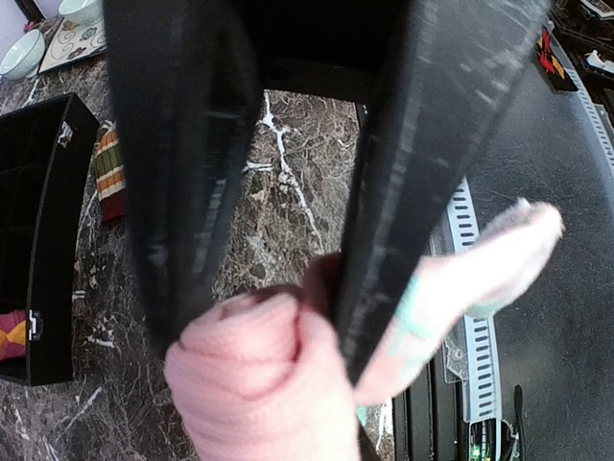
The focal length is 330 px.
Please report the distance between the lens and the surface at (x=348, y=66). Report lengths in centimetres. 8.0 cm.
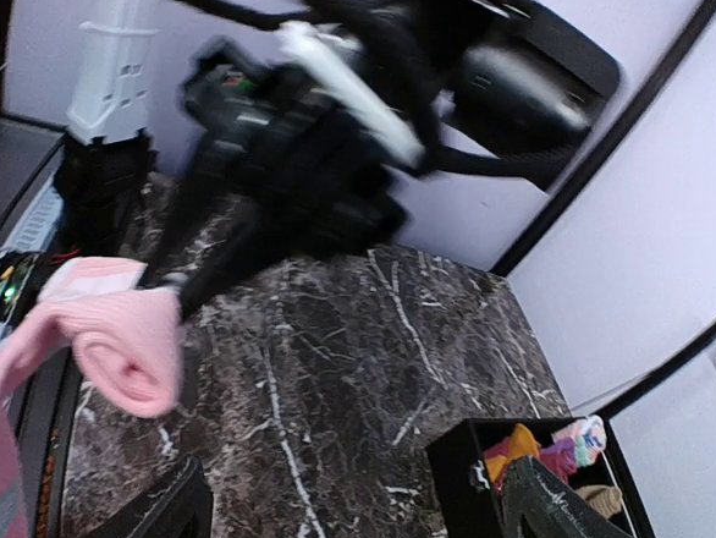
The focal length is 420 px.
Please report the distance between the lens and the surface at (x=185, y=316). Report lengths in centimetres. 14.6 cm.
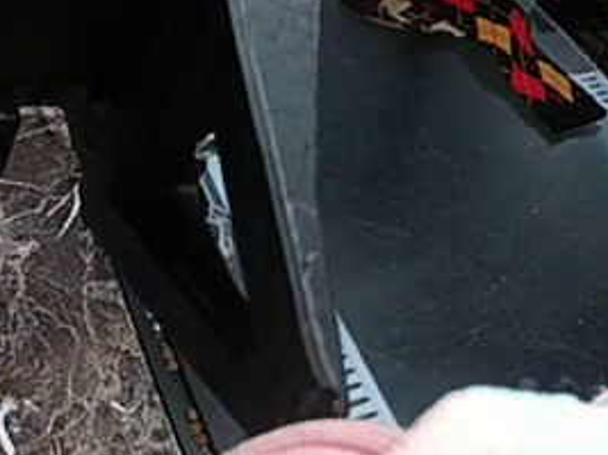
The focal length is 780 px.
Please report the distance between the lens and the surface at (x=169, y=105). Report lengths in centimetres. 12.7 cm.
